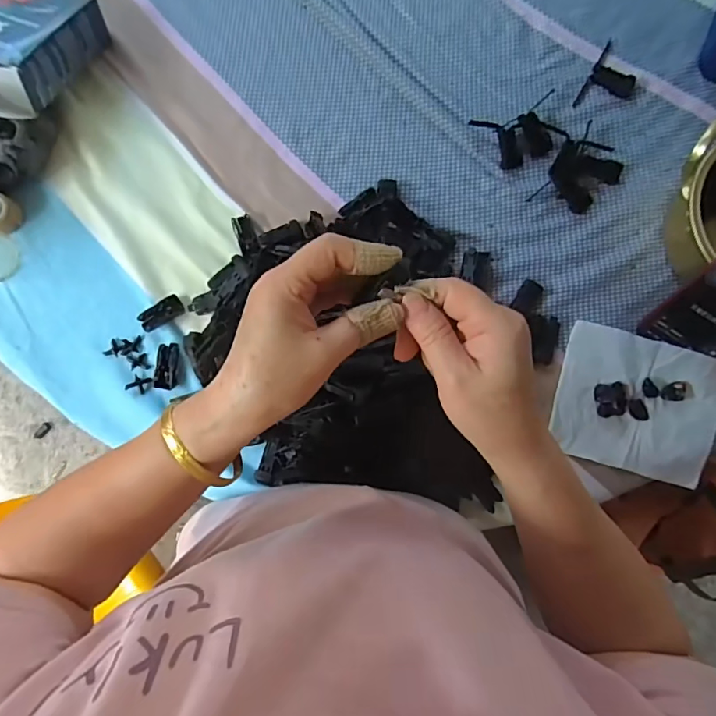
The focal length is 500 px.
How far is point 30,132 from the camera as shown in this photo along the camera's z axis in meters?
0.53

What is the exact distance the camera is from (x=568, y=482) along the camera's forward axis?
0.28 metres

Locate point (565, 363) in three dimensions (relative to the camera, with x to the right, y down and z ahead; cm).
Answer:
(21.5, 0.5, 51.3)

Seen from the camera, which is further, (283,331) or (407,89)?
(407,89)

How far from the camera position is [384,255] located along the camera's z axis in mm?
260

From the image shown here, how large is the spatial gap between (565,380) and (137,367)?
0.45 meters

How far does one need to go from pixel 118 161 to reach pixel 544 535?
0.56m

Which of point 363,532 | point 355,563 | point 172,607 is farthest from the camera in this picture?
point 363,532

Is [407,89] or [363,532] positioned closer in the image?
[363,532]

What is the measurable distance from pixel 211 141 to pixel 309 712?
537 mm

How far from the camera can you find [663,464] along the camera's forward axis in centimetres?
50.1

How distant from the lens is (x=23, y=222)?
1.785 ft

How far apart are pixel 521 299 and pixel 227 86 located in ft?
1.31

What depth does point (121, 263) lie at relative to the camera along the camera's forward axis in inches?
21.01

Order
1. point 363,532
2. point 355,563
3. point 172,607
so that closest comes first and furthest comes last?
point 172,607 → point 355,563 → point 363,532

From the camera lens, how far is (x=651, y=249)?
530 mm

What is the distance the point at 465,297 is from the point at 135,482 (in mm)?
206

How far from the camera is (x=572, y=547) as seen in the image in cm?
29.7

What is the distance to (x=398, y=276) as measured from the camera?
10.61 inches

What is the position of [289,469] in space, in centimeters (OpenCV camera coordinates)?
(-6.8, 11.1, 49.7)

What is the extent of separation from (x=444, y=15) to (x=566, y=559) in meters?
0.57

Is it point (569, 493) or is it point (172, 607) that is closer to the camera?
point (172, 607)

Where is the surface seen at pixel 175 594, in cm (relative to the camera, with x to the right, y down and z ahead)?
(-8.0, 10.4, 21.9)
